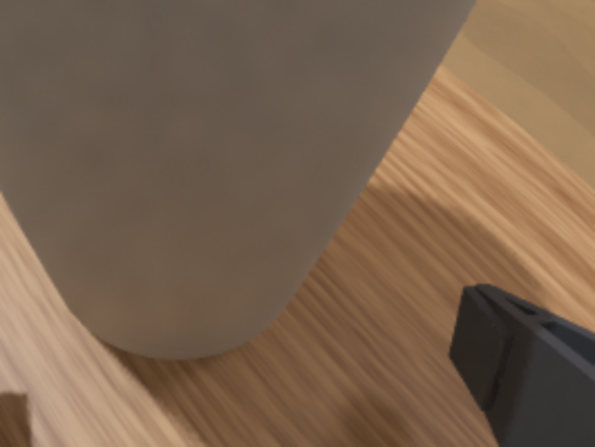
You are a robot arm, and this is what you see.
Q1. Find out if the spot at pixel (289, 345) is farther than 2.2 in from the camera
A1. yes

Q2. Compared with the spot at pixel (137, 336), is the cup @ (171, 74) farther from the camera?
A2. no

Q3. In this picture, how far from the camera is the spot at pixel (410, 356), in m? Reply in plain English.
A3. The estimated depth of the spot at pixel (410, 356) from the camera is 0.124 m.

